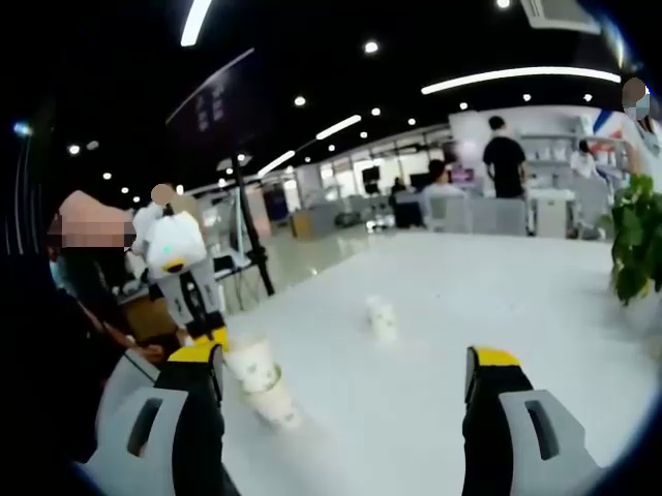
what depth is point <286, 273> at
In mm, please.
3622 mm
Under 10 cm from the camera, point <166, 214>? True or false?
false
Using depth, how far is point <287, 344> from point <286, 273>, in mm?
3269 mm
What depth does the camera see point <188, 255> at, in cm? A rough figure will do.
19 cm
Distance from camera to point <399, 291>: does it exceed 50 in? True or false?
false
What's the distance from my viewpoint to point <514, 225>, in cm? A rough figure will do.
81 cm
